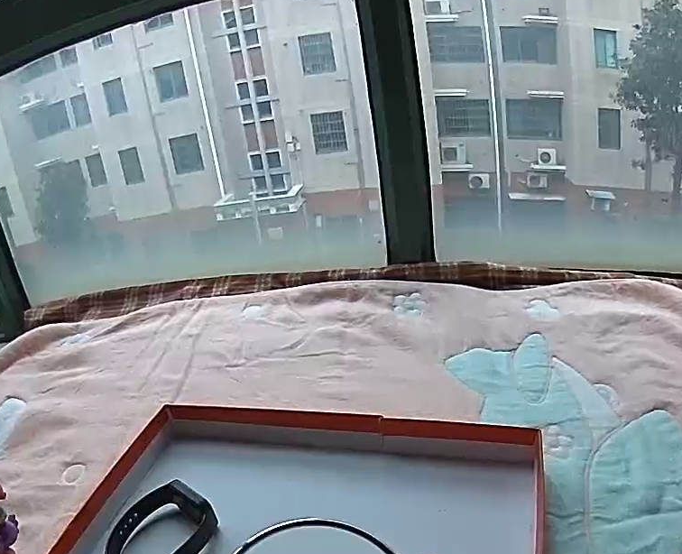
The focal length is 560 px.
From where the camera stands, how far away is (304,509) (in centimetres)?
34.8

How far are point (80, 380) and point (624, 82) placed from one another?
71.8 centimetres

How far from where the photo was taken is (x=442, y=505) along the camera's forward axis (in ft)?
1.107

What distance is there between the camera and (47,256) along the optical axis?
2.507 feet

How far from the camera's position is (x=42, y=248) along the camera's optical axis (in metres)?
0.758

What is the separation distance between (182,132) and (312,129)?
0.164 metres

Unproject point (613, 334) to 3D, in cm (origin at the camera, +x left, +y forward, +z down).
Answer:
(-27.8, 52.0, 4.4)

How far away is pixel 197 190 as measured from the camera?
707 millimetres

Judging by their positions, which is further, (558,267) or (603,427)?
(558,267)

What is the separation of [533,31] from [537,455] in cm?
47.6

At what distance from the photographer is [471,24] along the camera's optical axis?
58.1 centimetres

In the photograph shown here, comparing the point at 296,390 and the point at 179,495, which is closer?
the point at 179,495

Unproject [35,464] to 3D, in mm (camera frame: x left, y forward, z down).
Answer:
(281, 433, 157)

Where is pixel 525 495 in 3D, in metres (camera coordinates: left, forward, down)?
(-0.125, 0.334, 0.139)

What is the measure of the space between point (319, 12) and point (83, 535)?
0.580 metres

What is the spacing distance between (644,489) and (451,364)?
219 mm

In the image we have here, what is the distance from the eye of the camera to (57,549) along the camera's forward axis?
0.298 metres

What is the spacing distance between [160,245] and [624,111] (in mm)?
624

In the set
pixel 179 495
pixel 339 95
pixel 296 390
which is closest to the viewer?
pixel 179 495

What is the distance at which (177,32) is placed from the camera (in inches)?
24.47

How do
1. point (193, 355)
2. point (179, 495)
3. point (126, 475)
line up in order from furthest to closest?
point (193, 355), point (126, 475), point (179, 495)

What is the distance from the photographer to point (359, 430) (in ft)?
1.306

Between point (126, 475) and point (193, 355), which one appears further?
point (193, 355)
